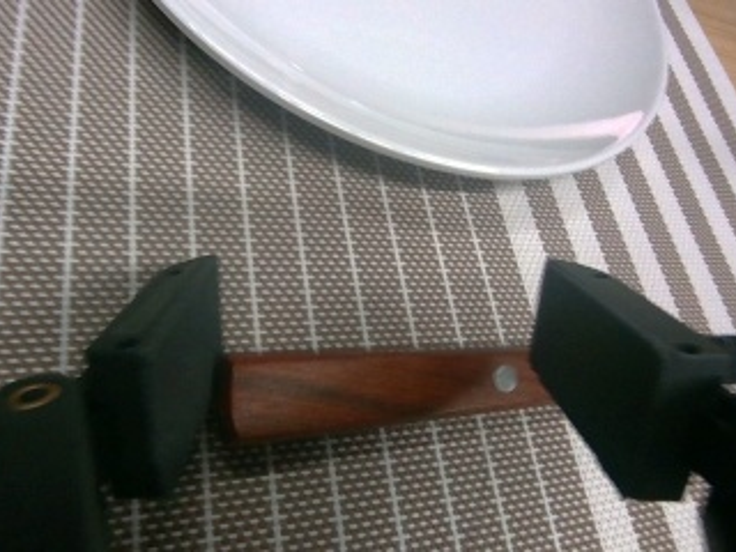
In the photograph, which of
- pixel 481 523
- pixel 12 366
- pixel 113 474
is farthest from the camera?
pixel 481 523

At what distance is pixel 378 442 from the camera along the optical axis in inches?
4.28

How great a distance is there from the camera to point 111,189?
108 millimetres

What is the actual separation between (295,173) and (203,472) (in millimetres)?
74

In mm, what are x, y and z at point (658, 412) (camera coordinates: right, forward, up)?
(39, 69, -18)

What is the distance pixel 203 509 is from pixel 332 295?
53 mm

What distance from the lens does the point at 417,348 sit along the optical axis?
0.122m

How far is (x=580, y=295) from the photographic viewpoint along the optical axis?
0.085 metres

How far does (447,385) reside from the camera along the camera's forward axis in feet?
0.352

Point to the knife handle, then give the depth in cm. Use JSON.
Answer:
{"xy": [376, 389], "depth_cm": 10.1}

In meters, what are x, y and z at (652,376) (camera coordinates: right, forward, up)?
(0.038, 0.069, -0.013)

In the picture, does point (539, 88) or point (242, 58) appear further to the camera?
point (539, 88)

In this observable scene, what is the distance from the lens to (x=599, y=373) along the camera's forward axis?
80mm

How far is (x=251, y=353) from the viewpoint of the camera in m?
0.106

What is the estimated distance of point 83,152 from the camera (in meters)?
0.109

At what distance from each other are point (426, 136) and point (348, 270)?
0.040 metres

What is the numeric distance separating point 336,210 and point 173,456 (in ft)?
0.250

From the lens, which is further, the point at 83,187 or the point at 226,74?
the point at 226,74
